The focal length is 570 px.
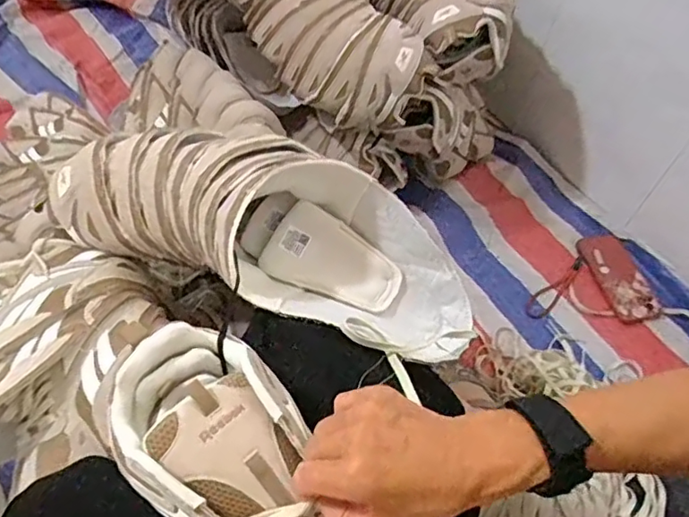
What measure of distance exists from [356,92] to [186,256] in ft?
1.072

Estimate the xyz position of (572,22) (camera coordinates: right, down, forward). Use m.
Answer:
(0.384, -0.398, 0.955)

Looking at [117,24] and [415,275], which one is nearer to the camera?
[415,275]

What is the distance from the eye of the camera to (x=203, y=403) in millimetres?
366

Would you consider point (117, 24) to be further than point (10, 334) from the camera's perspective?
Yes

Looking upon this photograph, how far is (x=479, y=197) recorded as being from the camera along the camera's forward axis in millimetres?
984

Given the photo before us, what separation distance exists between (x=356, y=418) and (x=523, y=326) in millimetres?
592

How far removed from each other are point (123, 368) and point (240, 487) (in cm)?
11.8

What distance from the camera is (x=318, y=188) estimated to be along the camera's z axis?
54.7cm

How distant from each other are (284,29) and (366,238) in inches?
15.64

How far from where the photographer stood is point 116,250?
0.566m

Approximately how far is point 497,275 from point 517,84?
354 millimetres

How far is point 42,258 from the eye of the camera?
0.568 meters

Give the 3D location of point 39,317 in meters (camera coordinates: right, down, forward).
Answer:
(-0.278, 0.054, 0.516)

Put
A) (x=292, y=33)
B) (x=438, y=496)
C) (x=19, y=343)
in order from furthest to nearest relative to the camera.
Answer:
(x=292, y=33) > (x=19, y=343) > (x=438, y=496)

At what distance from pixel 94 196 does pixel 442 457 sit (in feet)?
1.365

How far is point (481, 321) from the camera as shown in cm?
85.4

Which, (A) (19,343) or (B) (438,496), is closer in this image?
(B) (438,496)

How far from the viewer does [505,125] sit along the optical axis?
42.82 inches

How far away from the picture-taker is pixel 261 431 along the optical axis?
0.369 metres

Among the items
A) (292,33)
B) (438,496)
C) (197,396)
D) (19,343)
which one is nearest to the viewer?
(438,496)

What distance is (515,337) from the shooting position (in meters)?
0.845

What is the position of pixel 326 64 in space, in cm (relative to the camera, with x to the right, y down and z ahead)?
(-2.5, -26.2, 76.6)
